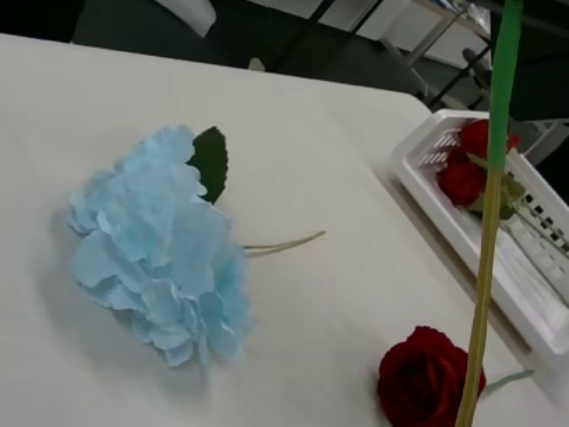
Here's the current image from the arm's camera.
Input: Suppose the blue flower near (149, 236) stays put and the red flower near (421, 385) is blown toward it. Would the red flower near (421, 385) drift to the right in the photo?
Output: no
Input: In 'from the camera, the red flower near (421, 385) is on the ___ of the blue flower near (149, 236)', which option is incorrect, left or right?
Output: left
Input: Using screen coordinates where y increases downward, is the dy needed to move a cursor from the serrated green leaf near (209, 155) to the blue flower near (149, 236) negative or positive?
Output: positive
